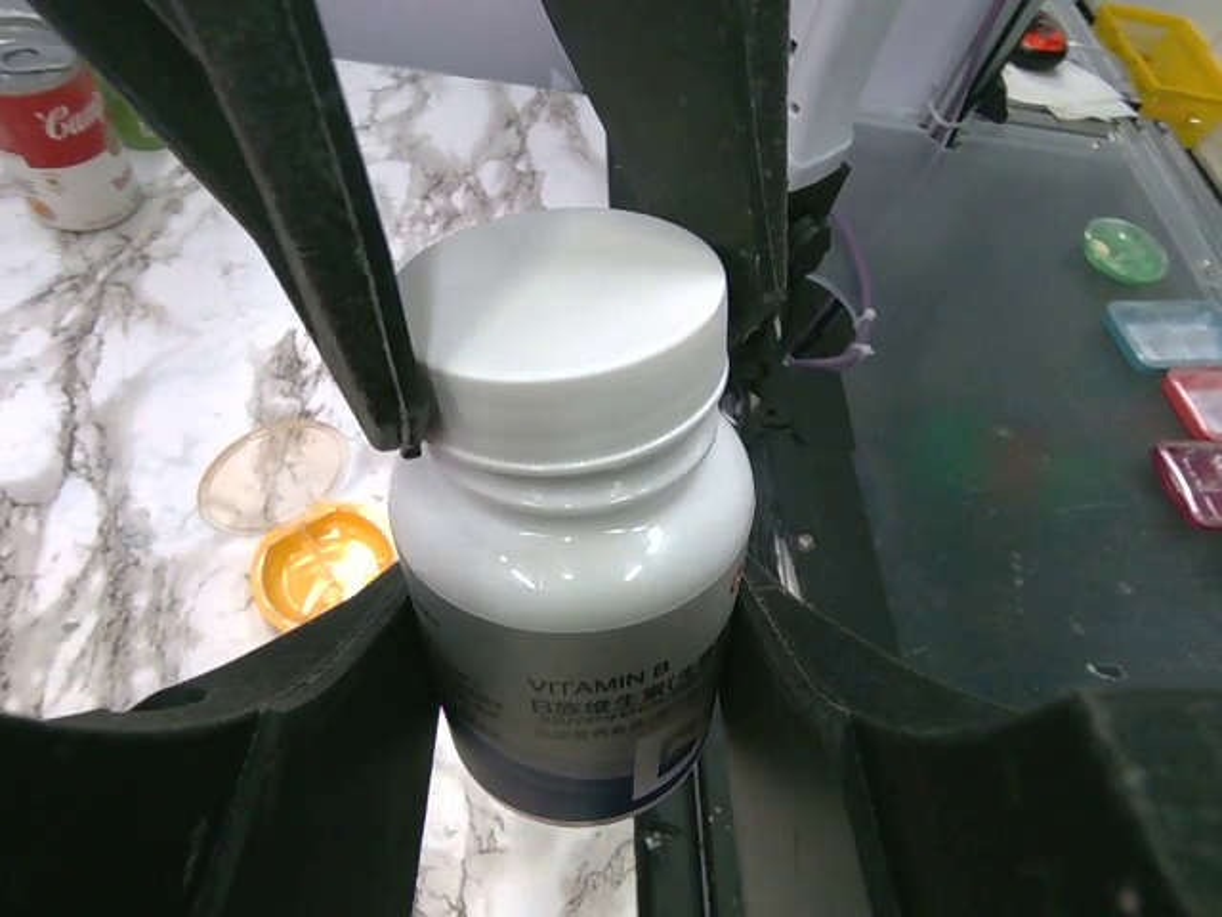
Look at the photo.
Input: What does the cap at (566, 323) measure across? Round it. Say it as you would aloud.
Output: Three centimetres.
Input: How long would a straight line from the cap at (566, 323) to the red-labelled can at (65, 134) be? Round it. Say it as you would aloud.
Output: Fifty-one centimetres.
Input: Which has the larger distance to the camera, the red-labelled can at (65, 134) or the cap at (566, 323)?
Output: The red-labelled can.
